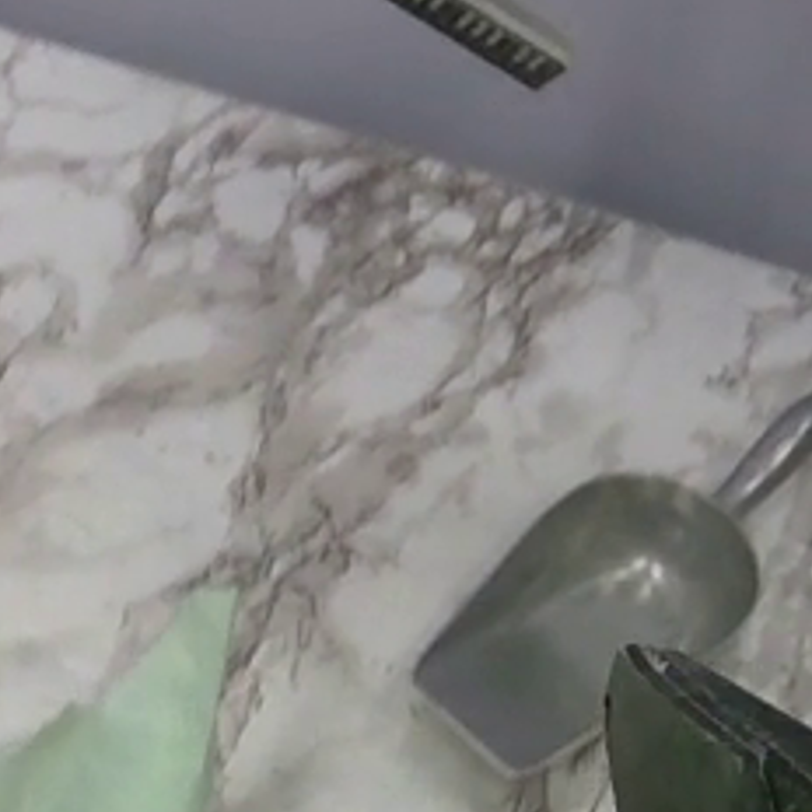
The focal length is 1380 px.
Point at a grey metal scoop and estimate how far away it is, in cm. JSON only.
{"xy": [635, 561], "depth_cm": 53.6}
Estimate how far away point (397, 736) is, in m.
0.49
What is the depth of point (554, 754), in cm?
46.7
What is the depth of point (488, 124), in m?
0.72
